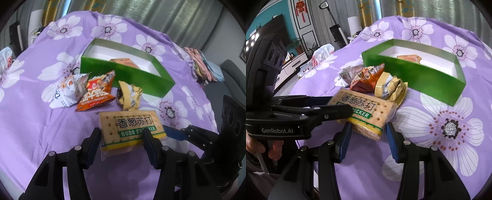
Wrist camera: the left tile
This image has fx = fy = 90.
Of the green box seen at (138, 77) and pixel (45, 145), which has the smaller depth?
Pixel (45, 145), it seems.

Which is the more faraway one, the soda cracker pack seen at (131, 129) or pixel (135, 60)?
The more distant is pixel (135, 60).

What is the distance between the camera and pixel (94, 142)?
Roughly 9.1 cm from the viewpoint.

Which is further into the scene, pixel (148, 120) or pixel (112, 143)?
Pixel (148, 120) is further away.

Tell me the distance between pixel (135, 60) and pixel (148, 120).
That's roughly 32.5 cm.

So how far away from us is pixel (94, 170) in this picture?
It's roughly 11.0 cm from the lens.

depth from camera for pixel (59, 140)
It's about 11.8 cm away.

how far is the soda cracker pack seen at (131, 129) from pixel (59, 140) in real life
Best guess: 11.1 cm.

